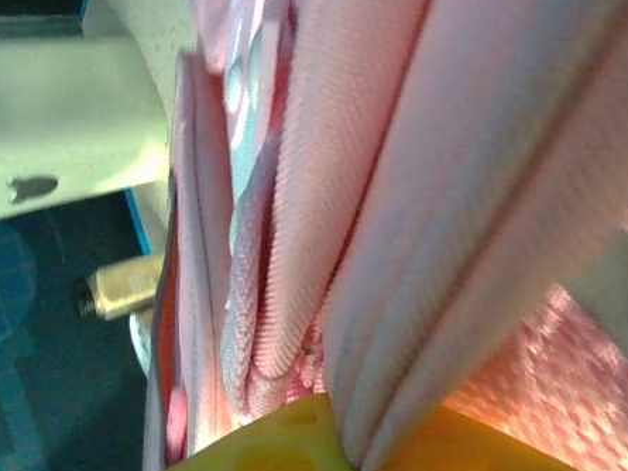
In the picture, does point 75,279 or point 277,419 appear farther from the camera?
point 75,279

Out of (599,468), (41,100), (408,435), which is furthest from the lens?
(41,100)

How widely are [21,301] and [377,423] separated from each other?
0.712m

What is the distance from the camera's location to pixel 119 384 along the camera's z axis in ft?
2.372

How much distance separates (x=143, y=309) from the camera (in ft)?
1.866

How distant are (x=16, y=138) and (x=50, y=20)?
0.348 meters

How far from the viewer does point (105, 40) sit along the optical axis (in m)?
0.531

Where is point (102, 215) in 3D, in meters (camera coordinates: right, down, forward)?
(-0.279, -0.028, 0.753)

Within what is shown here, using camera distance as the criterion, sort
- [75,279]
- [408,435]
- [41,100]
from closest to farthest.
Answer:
1. [408,435]
2. [41,100]
3. [75,279]

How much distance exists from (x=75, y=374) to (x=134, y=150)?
1.072ft

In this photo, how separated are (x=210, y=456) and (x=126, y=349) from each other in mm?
710

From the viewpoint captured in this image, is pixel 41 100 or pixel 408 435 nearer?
pixel 408 435

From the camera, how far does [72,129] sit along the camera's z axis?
0.484 meters

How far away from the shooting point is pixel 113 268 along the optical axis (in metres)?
0.556

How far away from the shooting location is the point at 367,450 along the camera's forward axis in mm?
70

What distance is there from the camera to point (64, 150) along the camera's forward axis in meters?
0.488

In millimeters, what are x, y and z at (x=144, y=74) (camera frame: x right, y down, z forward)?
(-159, -153, 528)

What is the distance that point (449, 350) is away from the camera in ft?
0.213

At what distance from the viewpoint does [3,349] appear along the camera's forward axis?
67.2 cm

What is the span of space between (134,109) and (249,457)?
491 mm

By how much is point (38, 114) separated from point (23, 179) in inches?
2.30

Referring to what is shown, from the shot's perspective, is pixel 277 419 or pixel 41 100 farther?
pixel 41 100

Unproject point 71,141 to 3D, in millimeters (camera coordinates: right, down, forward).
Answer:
(-207, -81, 487)
